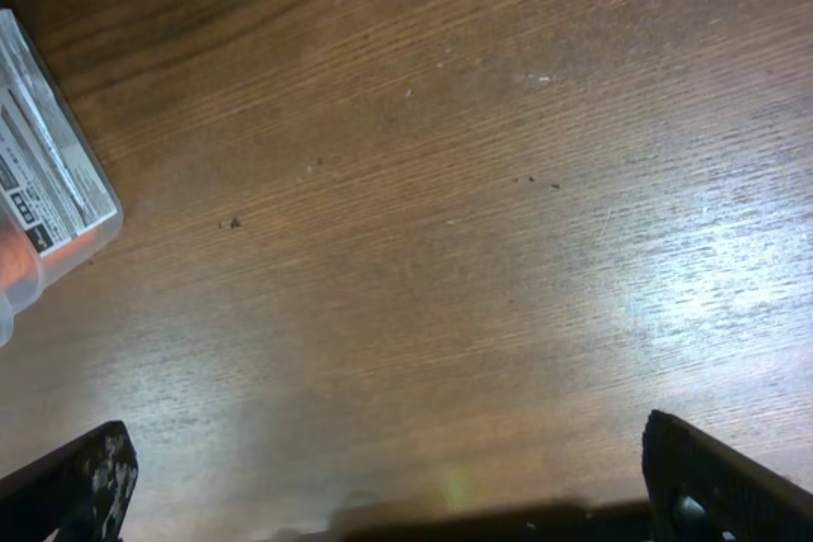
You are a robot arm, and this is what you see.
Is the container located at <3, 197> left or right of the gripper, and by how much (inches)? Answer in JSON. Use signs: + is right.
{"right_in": -5.3}
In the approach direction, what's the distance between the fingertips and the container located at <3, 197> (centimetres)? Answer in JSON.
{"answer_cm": 10.1}
